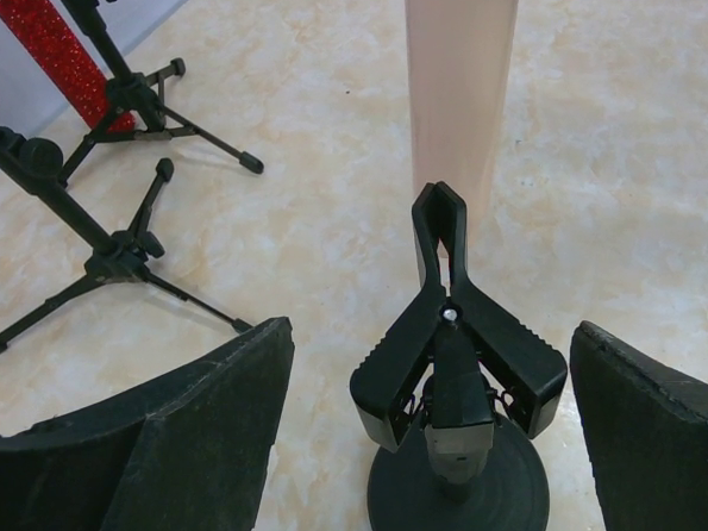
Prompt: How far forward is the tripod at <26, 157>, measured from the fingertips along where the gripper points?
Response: roughly 5.6 inches

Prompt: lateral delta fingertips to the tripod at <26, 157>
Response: 8.6 inches left

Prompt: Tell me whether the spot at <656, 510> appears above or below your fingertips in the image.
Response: below

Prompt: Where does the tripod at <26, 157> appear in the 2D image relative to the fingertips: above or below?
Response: above

